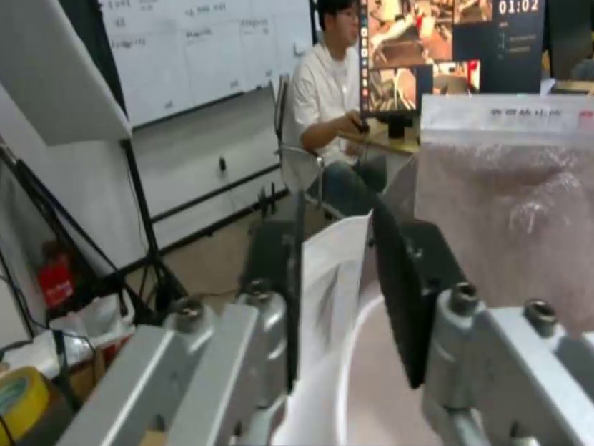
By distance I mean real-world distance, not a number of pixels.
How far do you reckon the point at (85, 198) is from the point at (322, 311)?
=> 270 centimeters
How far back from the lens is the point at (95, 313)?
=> 165 centimeters
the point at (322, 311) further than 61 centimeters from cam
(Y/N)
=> N
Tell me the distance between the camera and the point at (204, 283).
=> 265 centimeters
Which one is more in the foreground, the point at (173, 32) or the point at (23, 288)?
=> the point at (23, 288)
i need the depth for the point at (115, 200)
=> 262 centimeters
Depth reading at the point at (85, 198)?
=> 250 centimeters
